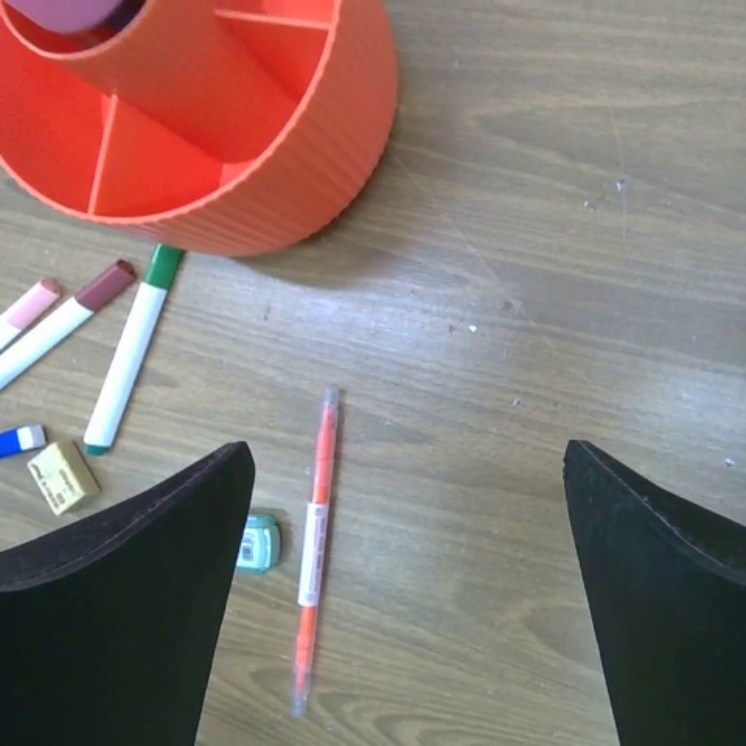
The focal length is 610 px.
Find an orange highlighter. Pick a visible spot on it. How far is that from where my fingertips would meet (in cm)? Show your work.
Where the fingertips would meet: pixel (405, 457), depth ≈ 14.9 cm
Orange highlighter: pixel (317, 521), depth ≈ 28.4 cm
Ahead = object depth − fingertip depth = 28.4 − 14.9 = 13.5 cm
Right of the fingertips ≈ -4.6 cm
Down from the fingertips ≈ 4.8 cm
Straight-line distance = √(ahead² + right² + down²) = √(13.5² + (-4.6)² + 4.8²) = 15.0 cm
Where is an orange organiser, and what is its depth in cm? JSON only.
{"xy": [216, 125], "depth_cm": 23.5}
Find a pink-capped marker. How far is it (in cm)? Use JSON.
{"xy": [41, 296], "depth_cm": 31.6}
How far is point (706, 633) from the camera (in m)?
0.073
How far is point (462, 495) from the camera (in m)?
0.276
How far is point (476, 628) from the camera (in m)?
0.275
